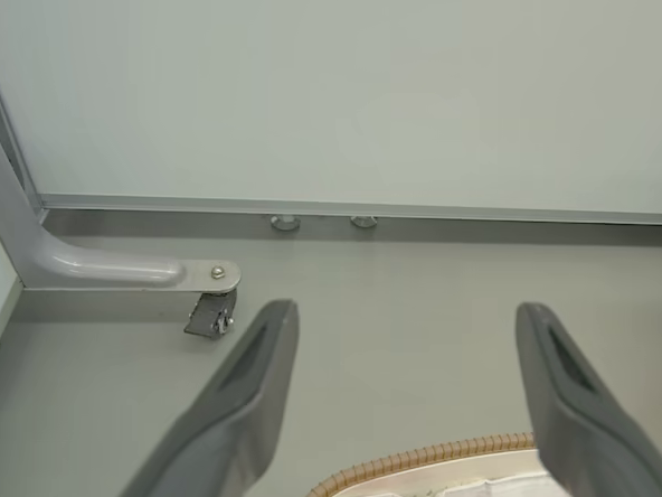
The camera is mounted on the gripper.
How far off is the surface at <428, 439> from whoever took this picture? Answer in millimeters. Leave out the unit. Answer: 543
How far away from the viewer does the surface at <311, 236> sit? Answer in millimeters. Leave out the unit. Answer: 766
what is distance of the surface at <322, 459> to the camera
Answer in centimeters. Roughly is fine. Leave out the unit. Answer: 52
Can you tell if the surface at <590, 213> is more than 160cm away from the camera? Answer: Nope
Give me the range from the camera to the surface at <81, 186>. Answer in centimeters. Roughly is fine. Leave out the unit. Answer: 66
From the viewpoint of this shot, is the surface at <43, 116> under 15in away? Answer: Nope
